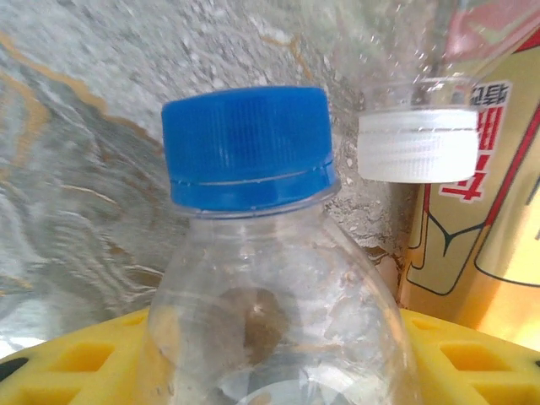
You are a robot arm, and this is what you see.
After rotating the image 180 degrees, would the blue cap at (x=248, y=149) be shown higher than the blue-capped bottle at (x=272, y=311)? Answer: No
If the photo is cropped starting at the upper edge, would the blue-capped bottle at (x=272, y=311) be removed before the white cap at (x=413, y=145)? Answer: No
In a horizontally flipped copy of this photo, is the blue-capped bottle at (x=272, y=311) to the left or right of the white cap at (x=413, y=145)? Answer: Right
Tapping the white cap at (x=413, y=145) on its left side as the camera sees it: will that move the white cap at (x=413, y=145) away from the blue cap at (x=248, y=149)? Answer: Yes
